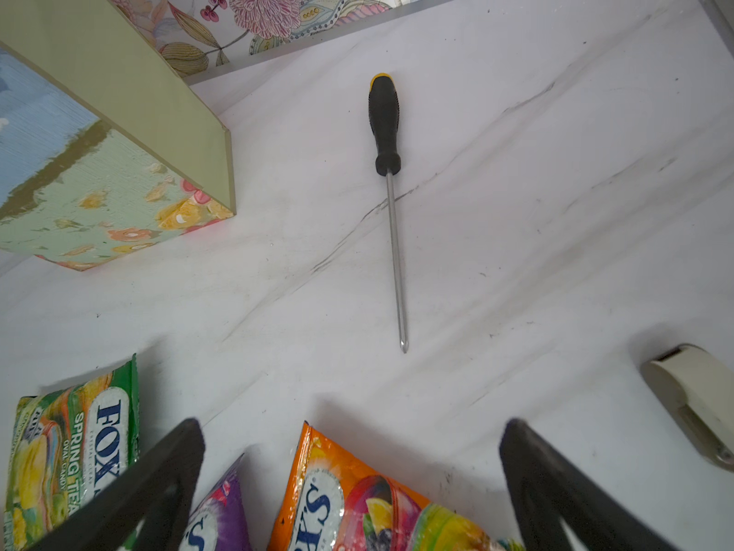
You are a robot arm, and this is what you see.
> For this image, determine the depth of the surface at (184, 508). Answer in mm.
Approx. 84 mm
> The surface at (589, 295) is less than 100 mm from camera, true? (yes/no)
No
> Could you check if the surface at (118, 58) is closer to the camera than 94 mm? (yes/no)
No
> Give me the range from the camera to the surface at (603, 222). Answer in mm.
Approx. 244 mm
